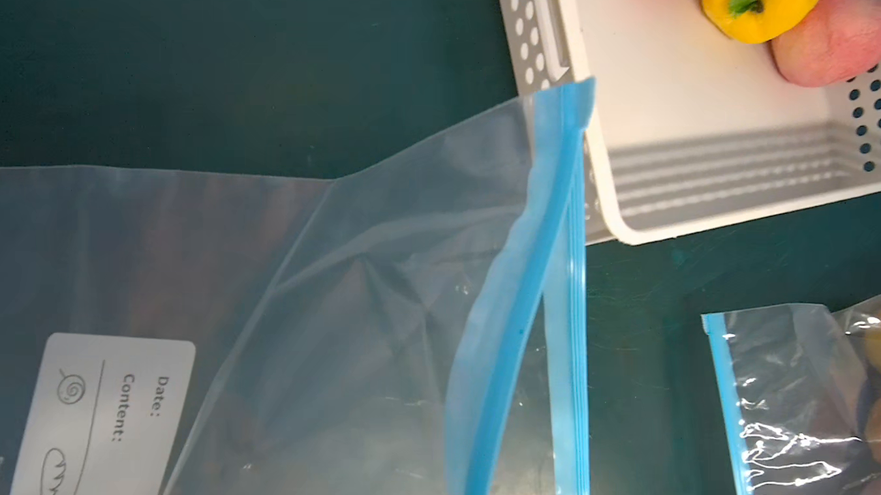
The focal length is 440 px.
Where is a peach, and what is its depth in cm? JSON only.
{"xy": [837, 43], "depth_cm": 32.2}
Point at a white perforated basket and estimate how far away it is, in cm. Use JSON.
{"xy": [716, 146], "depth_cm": 34.1}
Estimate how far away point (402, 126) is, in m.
0.26
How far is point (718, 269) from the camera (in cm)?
33.9
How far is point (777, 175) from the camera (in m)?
0.36
